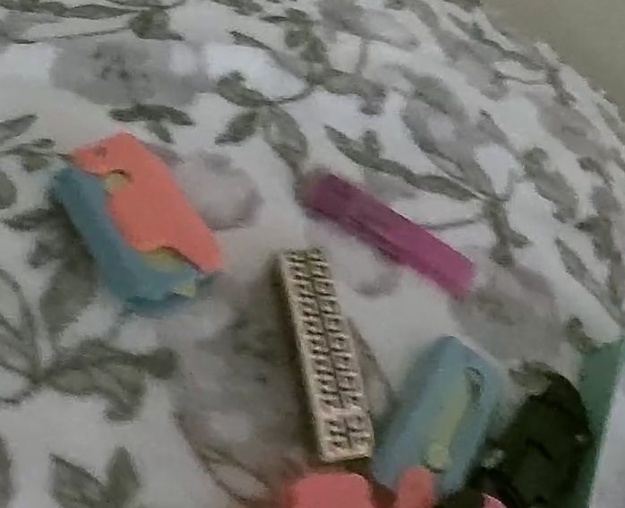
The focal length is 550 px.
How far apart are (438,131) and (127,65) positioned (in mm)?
164

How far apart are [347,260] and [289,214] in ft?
0.102

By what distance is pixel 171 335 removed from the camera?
0.624 ft

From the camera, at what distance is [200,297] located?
20.1cm

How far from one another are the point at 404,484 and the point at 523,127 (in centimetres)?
24.9

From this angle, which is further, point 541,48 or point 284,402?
point 541,48

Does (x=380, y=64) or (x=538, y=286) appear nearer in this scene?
(x=538, y=286)

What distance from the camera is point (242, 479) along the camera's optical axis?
6.84 inches

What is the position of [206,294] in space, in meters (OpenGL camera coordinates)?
(-0.040, -0.015, -0.203)

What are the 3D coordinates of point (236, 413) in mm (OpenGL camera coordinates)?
(-26, -55, -184)

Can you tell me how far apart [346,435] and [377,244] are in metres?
0.089

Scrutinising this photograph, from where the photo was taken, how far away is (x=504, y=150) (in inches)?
12.22

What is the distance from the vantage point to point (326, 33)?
30.9 centimetres

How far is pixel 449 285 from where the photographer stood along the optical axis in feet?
0.793

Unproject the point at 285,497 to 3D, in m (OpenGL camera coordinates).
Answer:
(-0.007, -0.077, -0.162)

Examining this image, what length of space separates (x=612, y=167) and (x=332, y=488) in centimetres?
32.4

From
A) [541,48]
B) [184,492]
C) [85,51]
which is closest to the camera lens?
[184,492]

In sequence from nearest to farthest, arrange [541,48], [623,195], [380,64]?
[380,64], [623,195], [541,48]

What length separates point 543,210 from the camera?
296 millimetres

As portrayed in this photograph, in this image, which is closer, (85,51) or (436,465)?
(436,465)

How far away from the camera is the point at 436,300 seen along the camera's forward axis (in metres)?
0.239

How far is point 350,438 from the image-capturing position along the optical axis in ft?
0.589
